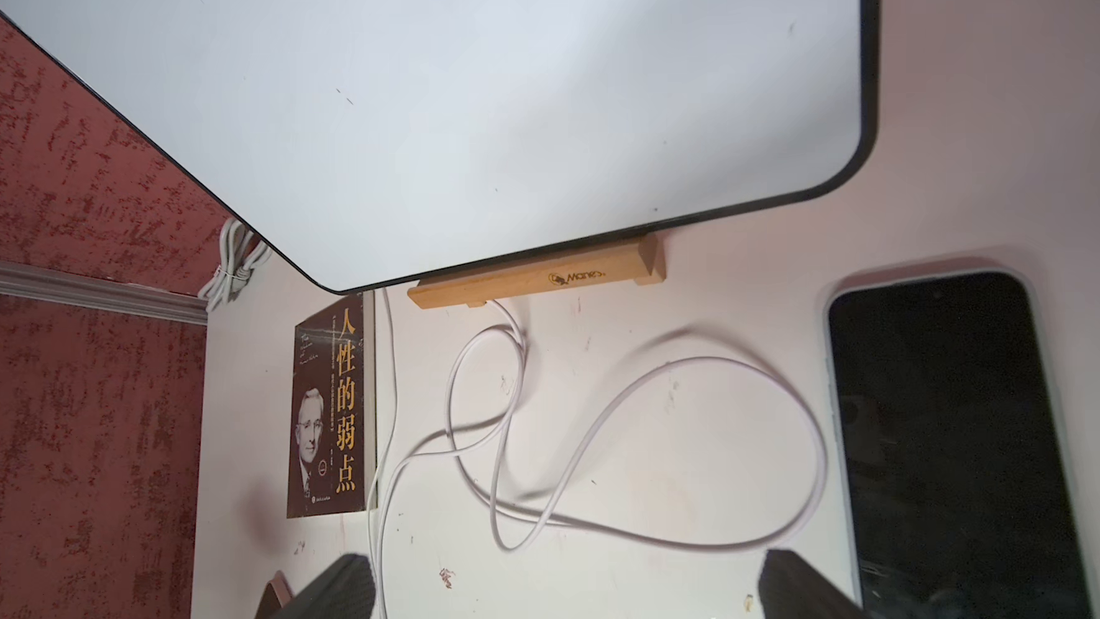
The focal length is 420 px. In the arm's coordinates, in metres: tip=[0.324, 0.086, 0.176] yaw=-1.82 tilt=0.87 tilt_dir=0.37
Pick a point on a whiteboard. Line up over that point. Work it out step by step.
Whiteboard: pixel (421, 122)
Where the gripper would land: (737, 496)
Gap right in the image ≈ -0.109 m
Gap up in the image ≈ 0.176 m
Image right, in the arm's axes = (cos(yaw), sin(yaw)) = (cos(-1.82), sin(-1.82)) = (-0.247, -0.969)
Image up, in the arm's axes = (-sin(yaw), cos(yaw)) = (0.969, -0.247)
Move = gap right · image right + gap up · image up = -0.109 · (-0.247, -0.969) + 0.176 · (0.969, -0.247) = (0.197, 0.062) m
New position = tip + move = (0.324, 0.086) + (0.197, 0.062) = (0.521, 0.148) m
Length of the move = √(0.197² + 0.062²) = 0.207 m
Lined up already (within 0.02 m)? 0.207 ≥ 0.02, so no
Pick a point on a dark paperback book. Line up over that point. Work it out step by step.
Dark paperback book: pixel (329, 412)
Where the gripper would land: (737, 496)
Gap right in the image ≈ -0.395 m
Gap up in the image ≈ 0.050 m
Image right, in the arm's axes = (cos(yaw), sin(yaw)) = (cos(-1.82), sin(-1.82)) = (-0.247, -0.969)
Image up, in the arm's axes = (-sin(yaw), cos(yaw)) = (0.969, -0.247)
Move = gap right · image right + gap up · image up = -0.395 · (-0.247, -0.969) + 0.050 · (0.969, -0.247) = (0.146, 0.370) m
New position = tip + move = (0.324, 0.086) + (0.146, 0.370) = (0.470, 0.456) m
Length of the move = √(0.146² + 0.370²) = 0.398 m
Lined up already (within 0.02 m)? 0.398 ≥ 0.02, so no
